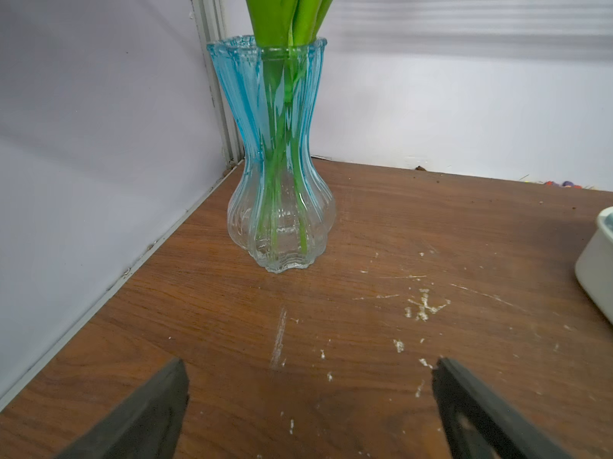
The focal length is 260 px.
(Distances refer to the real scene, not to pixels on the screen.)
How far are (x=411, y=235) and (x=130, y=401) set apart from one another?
31.4 cm

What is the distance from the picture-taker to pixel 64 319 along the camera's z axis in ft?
0.907

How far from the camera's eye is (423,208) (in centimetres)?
36.9

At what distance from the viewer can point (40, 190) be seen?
24.5 cm

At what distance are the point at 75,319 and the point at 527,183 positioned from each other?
2.133ft

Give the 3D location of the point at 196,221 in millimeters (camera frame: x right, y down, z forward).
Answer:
(-151, -10, 356)

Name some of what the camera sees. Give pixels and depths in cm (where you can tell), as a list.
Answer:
- brown table (454, 222): 34.4 cm
- ribbed blue-and-clear glass vase (281, 159)

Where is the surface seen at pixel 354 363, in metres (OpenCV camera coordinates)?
(0.039, 0.103, 0.213)

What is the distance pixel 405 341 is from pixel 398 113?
37.1 centimetres

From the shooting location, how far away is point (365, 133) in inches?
19.03

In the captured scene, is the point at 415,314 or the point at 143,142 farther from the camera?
the point at 143,142

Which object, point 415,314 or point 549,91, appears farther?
point 549,91

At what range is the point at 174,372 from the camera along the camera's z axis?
0.298ft

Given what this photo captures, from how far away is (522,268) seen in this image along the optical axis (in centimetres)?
28.3

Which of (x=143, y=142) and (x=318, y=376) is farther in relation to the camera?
(x=143, y=142)

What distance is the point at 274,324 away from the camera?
240mm

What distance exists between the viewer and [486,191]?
398mm

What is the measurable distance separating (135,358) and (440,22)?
0.544m
